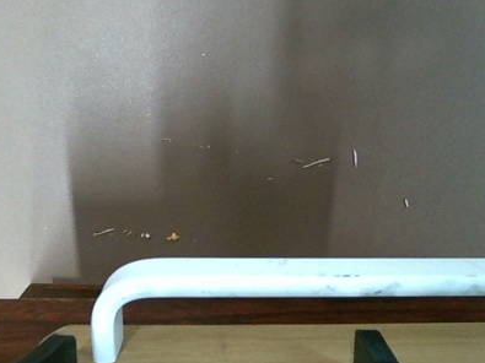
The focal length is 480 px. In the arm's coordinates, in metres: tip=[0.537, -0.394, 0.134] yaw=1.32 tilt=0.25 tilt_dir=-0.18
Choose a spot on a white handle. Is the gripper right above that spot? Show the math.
White handle: at (156, 277)
Spot straight below the gripper: (213, 340)
Error right in the picture ≈ -0.017 m
Error up in the picture ≈ 0.028 m
Picture right, in the arm's axes = (cos(yaw), sin(yaw)) = (cos(1.32), sin(1.32)) = (0.248, 0.969)
Picture up, in the arm's axes = (-sin(yaw), cos(yaw)) = (-0.969, 0.248)
Move = error right × picture right + error up × picture up = -0.017 × (0.248, 0.969) + 0.028 × (-0.969, 0.248) = (-0.031, -0.010) m
New position = tip + move = (0.537, -0.394) + (-0.031, -0.010) = (0.506, -0.404) m
Length of the move = √((-0.031)² + (-0.010)²) = 0.033 m
Lined up (within 0.02 m)? 0.033 ≥ 0.02, so no
